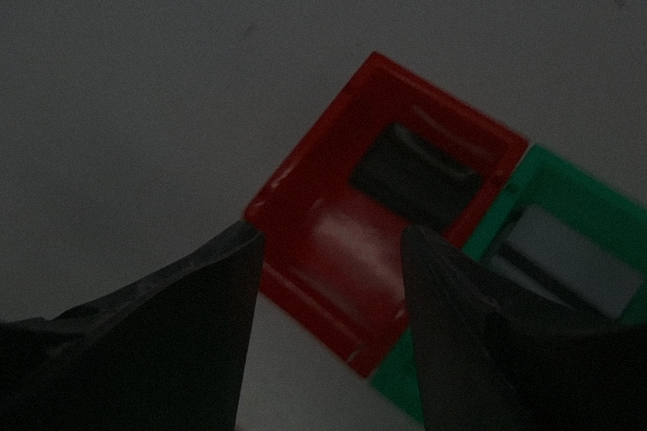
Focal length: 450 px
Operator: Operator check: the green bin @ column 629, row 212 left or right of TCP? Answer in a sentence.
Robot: To reach the green bin @ column 629, row 212, the hand has to go right.
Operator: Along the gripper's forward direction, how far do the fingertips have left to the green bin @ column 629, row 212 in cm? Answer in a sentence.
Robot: Projected onto the approach axis, the distance from the fingertips to the green bin @ column 629, row 212 comes to 6.6 cm.
